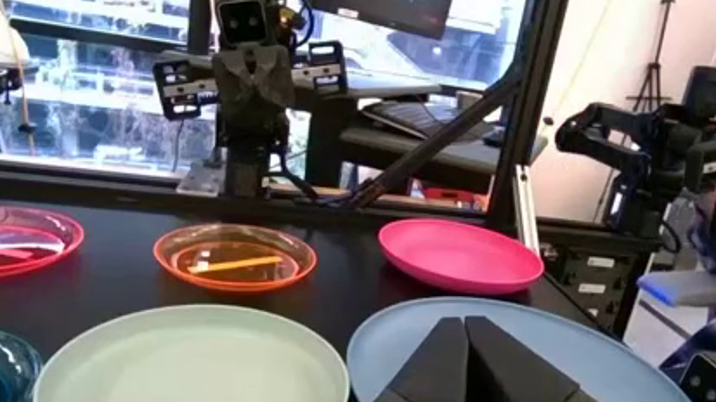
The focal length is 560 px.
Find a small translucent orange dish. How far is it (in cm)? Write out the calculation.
Position in the image: (231, 259)
Endpoints: (156, 258), (316, 258)
Size in the image = 316 - 156 = 160 px
Physical size ~ 15.6 cm
Depth = focal length * physical size / size in the image = 560 * 15.6 / 160 = 54.6 cm
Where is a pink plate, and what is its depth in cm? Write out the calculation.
Position in the image: (462, 259)
Endpoints: (380, 241), (541, 274)
Size in the image = sqrt((541 - 380)**2 + (274 - 241)**2) = 164 px
Physical size ~ 19.0 cm
Depth = focal length * physical size / size in the image = 560 * 19.0 / 164 = 64.9 cm
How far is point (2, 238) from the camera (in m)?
0.527
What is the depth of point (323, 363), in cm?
41.0
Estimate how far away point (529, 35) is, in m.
0.720
